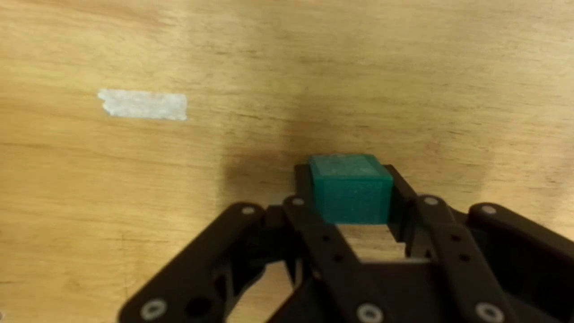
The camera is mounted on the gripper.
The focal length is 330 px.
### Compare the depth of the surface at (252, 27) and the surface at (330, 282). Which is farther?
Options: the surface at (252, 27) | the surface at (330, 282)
the surface at (252, 27)

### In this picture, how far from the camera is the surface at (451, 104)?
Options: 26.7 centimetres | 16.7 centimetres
16.7 centimetres

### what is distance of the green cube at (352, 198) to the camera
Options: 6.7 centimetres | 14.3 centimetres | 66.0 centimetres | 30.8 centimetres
14.3 centimetres

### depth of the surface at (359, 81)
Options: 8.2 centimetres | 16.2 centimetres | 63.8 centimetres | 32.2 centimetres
16.2 centimetres

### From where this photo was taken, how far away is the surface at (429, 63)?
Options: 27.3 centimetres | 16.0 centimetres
16.0 centimetres

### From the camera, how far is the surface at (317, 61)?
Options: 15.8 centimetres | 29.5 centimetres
15.8 centimetres

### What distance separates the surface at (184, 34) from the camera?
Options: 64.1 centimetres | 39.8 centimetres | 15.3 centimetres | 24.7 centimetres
15.3 centimetres

